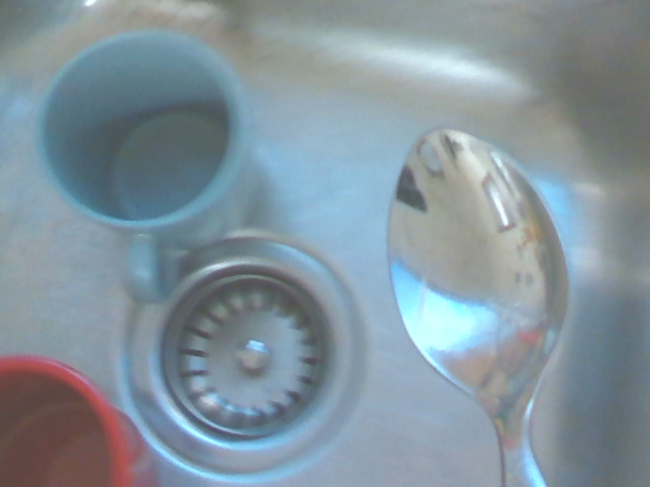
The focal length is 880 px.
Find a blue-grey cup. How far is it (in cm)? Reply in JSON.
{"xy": [147, 131], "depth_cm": 45.6}
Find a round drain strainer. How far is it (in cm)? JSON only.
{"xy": [245, 356], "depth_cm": 43.5}
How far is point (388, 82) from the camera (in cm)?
46.7
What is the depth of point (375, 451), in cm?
41.3
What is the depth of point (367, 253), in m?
0.443
